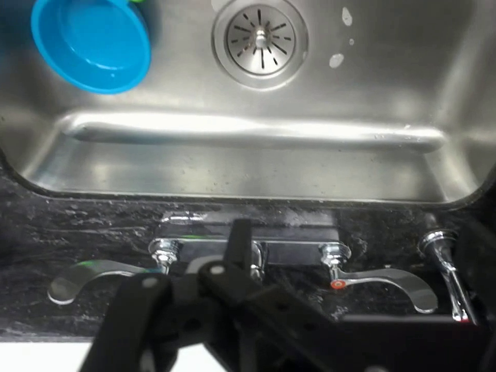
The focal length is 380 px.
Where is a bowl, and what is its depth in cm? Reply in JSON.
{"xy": [92, 46], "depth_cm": 45.1}
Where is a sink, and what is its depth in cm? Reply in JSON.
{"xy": [277, 108], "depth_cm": 51.8}
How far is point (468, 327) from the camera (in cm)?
9.4
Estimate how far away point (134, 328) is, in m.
0.089
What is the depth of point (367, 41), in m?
0.457
